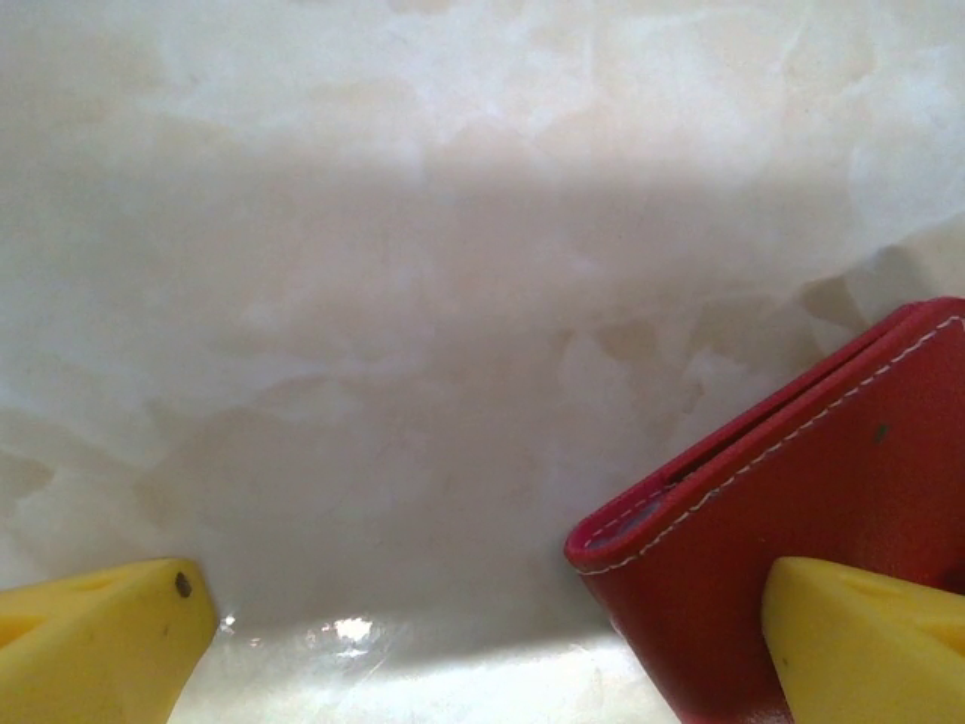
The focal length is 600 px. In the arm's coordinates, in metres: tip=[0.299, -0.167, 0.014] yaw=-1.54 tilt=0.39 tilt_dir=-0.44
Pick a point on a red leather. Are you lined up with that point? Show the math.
Red leather: at (842, 471)
Where the gripper would land: (472, 571)
Offset right in the image ≈ 0.055 m
Offset up in the image ≈ 0.019 m
Image right, in the arm's axes = (cos(yaw), sin(yaw)) = (cos(-1.54), sin(-1.54)) = (0.031, -1.000)
Image up, in the arm's axes = (-sin(yaw), cos(yaw)) = (1.000, 0.031)
Move = offset right · image right + offset up · image up = 0.055 · (0.031, -1.000) + 0.019 · (1.000, 0.031) = (0.021, -0.054) m
Target = tip + move = (0.299, -0.167) + (0.021, -0.054) = (0.320, -0.221) m
Length of the move = √(0.021² + (-0.054)²) = 0.058 m
Lined up (within 0.02 m)? 0.058 ≥ 0.02, so no
